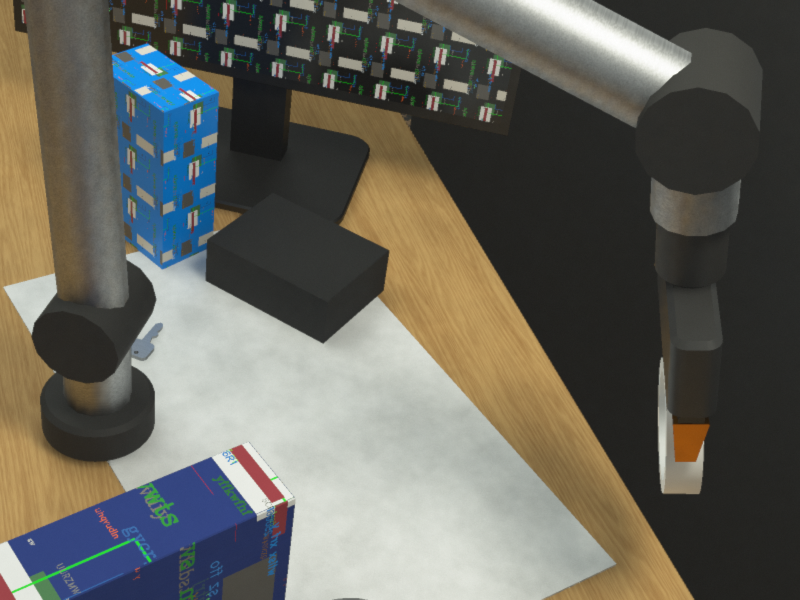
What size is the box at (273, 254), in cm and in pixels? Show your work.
Real span ≈ 14.8 cm
Endpoints: (221, 229), (368, 302)
Apparent span = √((368 - 221)² + (302 - 229)²) = 164 px
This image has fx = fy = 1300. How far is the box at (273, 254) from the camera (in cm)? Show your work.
Depth = focal length × real span / apparent span = 1300 × 14.8 / 164 = 117.3 cm
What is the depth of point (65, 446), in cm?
100.3
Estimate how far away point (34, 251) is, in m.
1.205
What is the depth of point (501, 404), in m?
1.123
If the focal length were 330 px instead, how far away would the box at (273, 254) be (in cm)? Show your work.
Depth = focal length × real span / apparent span = 330 × 14.8 / 164 = 29.8 cm
